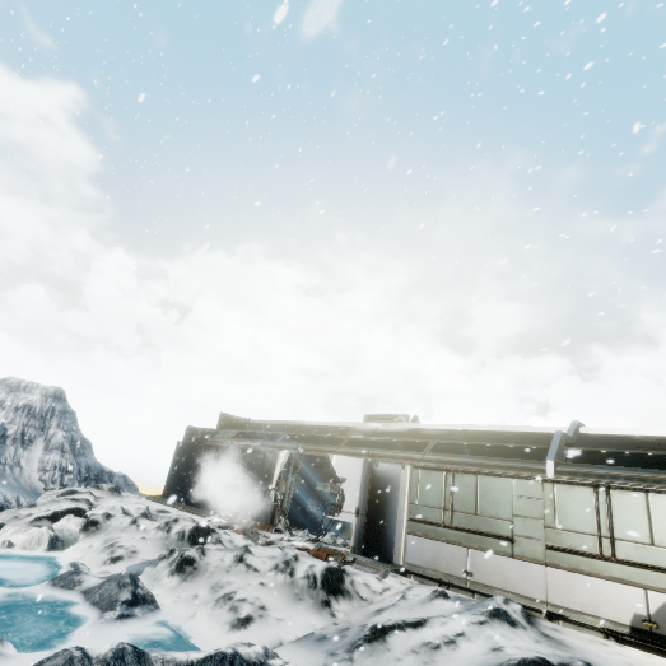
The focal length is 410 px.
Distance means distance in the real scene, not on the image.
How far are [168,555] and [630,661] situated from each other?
1005 centimetres

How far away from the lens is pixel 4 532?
39.6 ft

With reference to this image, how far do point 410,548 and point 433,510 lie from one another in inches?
48.4

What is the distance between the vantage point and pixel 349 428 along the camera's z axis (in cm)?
1780

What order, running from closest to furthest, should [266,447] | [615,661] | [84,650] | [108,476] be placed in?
[84,650]
[615,661]
[266,447]
[108,476]

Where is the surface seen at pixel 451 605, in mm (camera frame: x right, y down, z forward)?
(2346, 5396, 8132)

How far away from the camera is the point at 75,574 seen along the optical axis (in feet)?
30.1

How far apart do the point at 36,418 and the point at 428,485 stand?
19.9 metres

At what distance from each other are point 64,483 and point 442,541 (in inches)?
697

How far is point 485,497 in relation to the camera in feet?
34.3

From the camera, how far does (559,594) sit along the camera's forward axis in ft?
28.8

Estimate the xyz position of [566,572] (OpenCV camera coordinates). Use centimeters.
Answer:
(502, 517, 883)

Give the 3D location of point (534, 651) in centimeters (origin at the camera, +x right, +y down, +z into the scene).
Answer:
(314, 497, 641)

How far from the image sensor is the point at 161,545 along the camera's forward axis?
11783mm

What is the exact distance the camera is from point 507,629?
22.9 feet

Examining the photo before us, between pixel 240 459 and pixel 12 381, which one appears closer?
pixel 240 459

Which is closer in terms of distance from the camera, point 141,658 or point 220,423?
point 141,658

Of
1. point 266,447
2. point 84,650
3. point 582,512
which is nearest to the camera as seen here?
point 84,650

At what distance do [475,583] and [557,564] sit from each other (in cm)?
200

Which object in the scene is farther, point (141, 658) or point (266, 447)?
point (266, 447)

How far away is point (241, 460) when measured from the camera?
1761 centimetres

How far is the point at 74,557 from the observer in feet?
37.1

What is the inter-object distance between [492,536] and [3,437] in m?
21.4
